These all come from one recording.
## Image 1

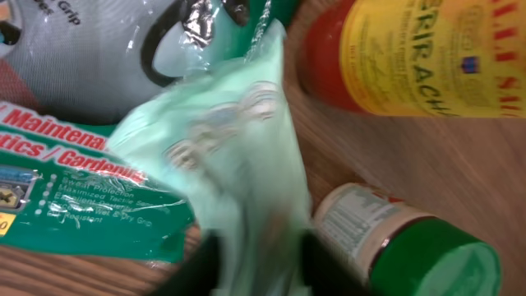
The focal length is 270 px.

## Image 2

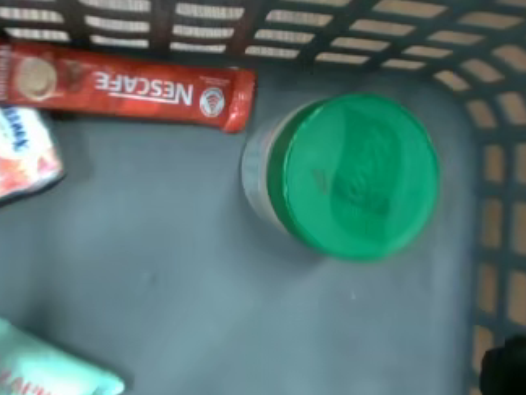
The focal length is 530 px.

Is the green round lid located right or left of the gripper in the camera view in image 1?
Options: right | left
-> right
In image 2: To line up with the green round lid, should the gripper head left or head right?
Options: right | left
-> right
